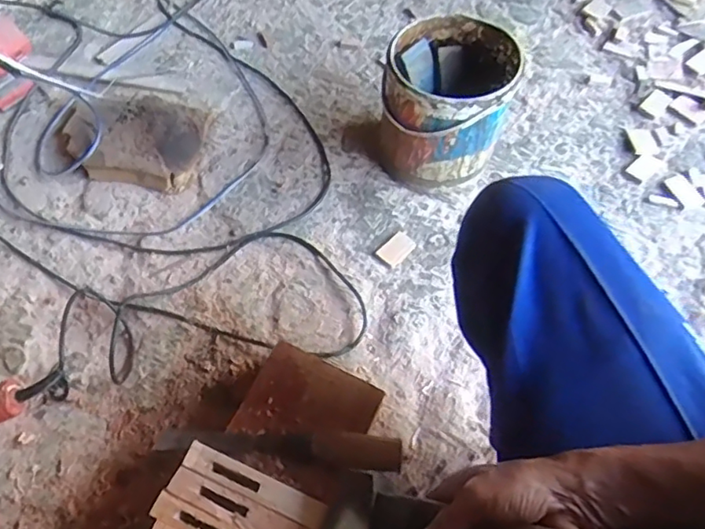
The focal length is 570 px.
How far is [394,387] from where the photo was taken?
30.50 inches

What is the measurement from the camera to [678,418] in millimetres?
467

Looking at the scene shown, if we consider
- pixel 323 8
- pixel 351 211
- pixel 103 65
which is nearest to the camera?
pixel 351 211

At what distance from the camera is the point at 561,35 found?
1.132 m

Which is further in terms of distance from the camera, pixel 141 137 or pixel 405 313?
pixel 141 137

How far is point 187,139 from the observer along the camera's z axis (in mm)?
942

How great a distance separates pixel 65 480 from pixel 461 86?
803 millimetres

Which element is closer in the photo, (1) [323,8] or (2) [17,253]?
(2) [17,253]

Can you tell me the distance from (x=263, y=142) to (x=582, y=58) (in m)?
0.598

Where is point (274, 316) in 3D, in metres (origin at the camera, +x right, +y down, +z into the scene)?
(-0.114, 0.075, 0.815)

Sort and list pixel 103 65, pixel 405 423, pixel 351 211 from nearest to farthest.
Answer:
1. pixel 405 423
2. pixel 351 211
3. pixel 103 65

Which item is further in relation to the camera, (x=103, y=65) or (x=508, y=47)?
(x=103, y=65)

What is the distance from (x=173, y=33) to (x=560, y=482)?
1028 millimetres

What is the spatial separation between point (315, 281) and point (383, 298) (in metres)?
0.102

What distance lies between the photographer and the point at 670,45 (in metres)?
1.123

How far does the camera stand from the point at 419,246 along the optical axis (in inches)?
34.79

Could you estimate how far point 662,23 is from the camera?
1145mm

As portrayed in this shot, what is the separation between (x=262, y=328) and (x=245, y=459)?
210 mm

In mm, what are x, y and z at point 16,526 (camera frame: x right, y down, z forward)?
(-414, 324, 645)

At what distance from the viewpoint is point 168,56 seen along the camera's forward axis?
106.1 centimetres

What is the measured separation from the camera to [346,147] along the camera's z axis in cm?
97.3

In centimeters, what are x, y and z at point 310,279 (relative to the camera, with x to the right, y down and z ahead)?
(-6.4, 2.3, 84.5)

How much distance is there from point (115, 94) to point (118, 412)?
22.49 inches
